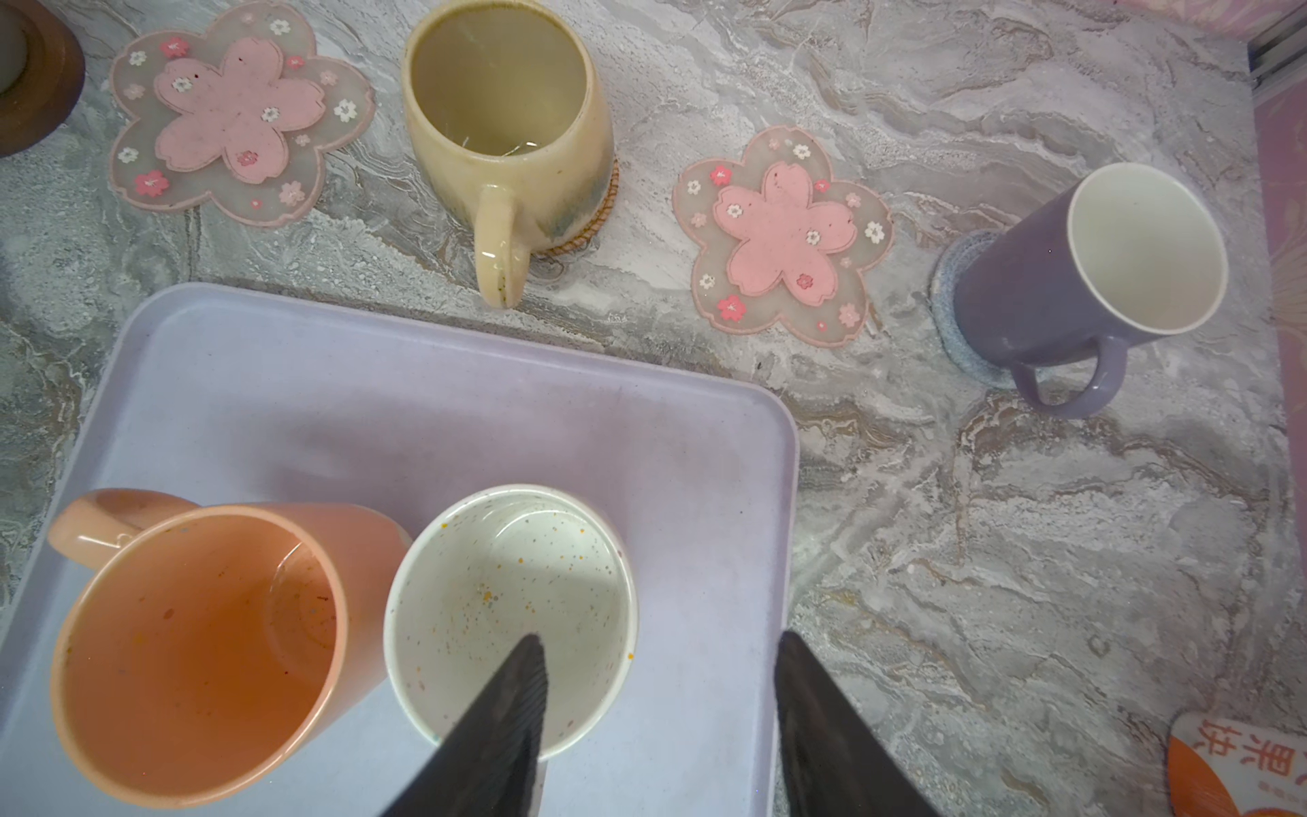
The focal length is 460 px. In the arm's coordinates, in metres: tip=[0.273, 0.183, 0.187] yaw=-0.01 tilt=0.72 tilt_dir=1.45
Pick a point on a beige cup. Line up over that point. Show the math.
Beige cup: pixel (506, 109)
Going straight down, the gripper lands at: (636, 604)
Gap right in the picture ≈ -0.074 m
Gap up in the picture ≈ 0.234 m
Picture right, in the arm's axes = (cos(yaw), sin(yaw)) = (cos(-0.01), sin(-0.01)) = (1.000, -0.010)
Picture up, in the arm's axes = (-sin(yaw), cos(yaw)) = (0.010, 1.000)
Move = gap right · picture right + gap up · picture up = -0.074 · (1.000, -0.010) + 0.234 · (0.010, 1.000) = (-0.072, 0.235) m
Target = tip + move = (0.273, 0.183) + (-0.072, 0.235) = (0.201, 0.418) m
Length of the move = √((-0.072)² + 0.235²) = 0.246 m
Already lined up (within 0.02 m)? 0.246 ≥ 0.02, so no
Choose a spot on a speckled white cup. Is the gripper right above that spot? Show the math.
Speckled white cup: pixel (514, 566)
Going straight down, the gripper lands at: (636, 604)
Gap right in the picture ≈ -0.061 m
Gap up in the picture ≈ 0.007 m
Picture right, in the arm's axes = (cos(yaw), sin(yaw)) = (cos(-0.01), sin(-0.01)) = (1.000, -0.010)
Picture up, in the arm's axes = (-sin(yaw), cos(yaw)) = (0.010, 1.000)
Move = gap right · picture right + gap up · picture up = -0.061 · (1.000, -0.010) + 0.007 · (0.010, 1.000) = (-0.061, 0.008) m
Target = tip + move = (0.273, 0.183) + (-0.061, 0.008) = (0.212, 0.191) m
Length of the move = √((-0.061)² + 0.008²) = 0.062 m
Lined up (within 0.02 m)? 0.062 ≥ 0.02, so no
